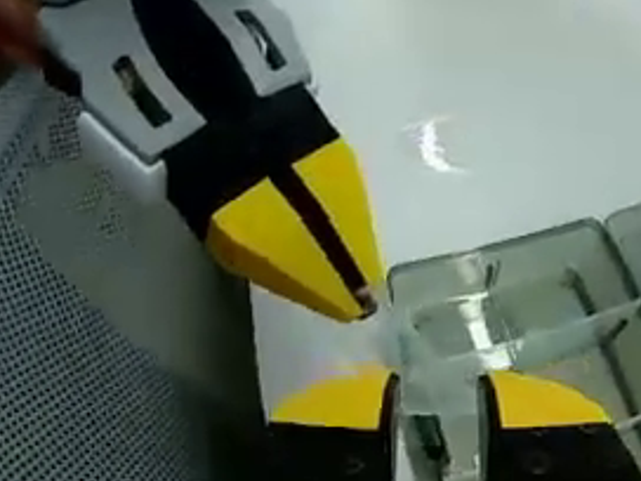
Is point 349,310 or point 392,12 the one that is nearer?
point 349,310

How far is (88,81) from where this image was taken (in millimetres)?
122

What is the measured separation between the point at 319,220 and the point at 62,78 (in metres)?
0.089

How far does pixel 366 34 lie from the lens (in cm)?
42.8

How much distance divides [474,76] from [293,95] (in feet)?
0.920

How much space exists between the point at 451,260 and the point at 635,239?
10.6cm

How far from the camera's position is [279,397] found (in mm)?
267

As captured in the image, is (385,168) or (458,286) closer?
(458,286)

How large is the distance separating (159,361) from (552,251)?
21.4 centimetres

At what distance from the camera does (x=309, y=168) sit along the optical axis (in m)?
0.139

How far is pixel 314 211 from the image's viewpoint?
0.451 ft

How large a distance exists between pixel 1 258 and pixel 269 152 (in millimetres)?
151

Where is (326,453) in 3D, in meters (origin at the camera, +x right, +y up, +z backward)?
(0.000, -0.038, -0.082)

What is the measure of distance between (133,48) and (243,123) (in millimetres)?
40

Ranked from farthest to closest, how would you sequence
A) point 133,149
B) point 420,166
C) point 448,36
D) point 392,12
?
1. point 392,12
2. point 448,36
3. point 420,166
4. point 133,149

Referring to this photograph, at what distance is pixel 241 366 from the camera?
0.973 ft

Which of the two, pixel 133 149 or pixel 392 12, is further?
pixel 392 12

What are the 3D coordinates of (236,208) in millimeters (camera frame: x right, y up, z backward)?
(-22, 8, -127)

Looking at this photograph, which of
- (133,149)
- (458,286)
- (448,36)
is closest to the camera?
(133,149)

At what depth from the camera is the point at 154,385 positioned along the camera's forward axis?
232 millimetres

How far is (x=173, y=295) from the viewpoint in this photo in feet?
0.887

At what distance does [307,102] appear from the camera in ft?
0.478

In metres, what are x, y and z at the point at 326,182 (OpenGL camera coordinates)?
(0.002, 0.016, -0.139)
